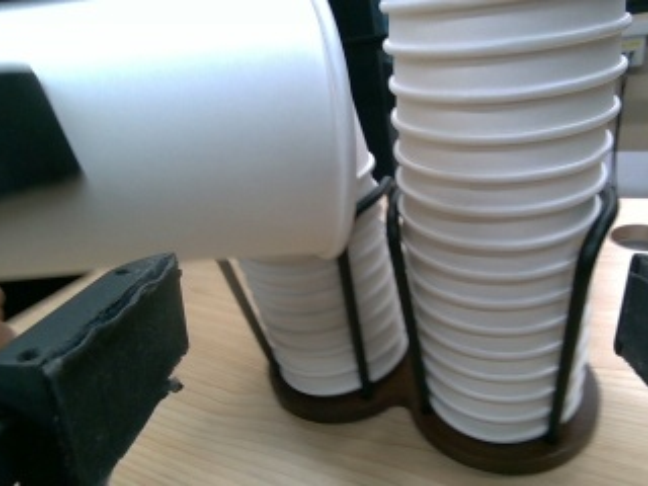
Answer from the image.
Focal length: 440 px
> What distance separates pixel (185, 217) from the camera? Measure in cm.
11
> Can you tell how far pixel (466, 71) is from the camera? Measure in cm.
14
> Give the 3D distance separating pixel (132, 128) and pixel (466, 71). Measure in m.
0.10
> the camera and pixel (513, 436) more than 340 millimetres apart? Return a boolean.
False
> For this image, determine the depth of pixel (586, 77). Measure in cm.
13
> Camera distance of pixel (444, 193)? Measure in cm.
16
